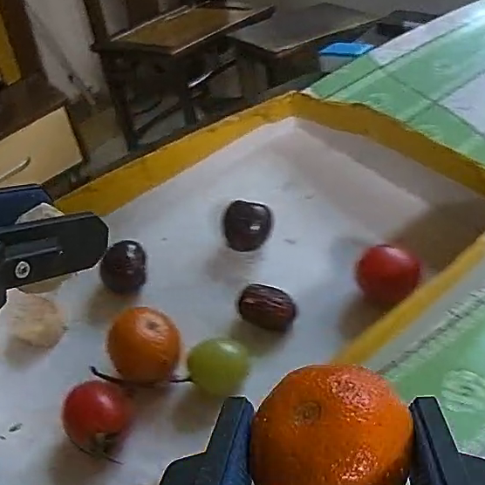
Query: Find the true width of the green grape @ <216, 365>. (Unit: millimeters) A rough figure will do.
Result: 28 millimeters.
Query: dist the green grape @ <216, 365> to the orange @ <332, 431> (millimeters)? A rough figure will do.
Result: 139 millimeters.
